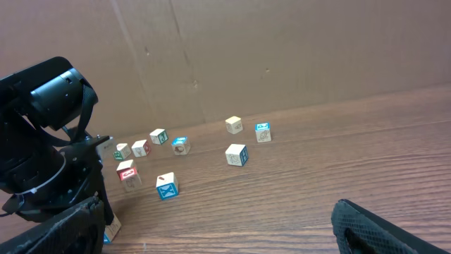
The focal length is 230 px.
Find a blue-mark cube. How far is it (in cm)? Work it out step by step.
Location: (166, 180)
Edge pixels: (163, 174), (171, 197)
Size in pixels = √((171 - 163)² + (197 - 174)²) = 24 px
Real size ≈ 4.2 cm
Depth = focal length × real size / size in pixels = 230 × 4.2 / 24 = 40.2 cm
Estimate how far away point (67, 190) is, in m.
0.267
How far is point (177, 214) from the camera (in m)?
0.359
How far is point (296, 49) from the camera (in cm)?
54.3
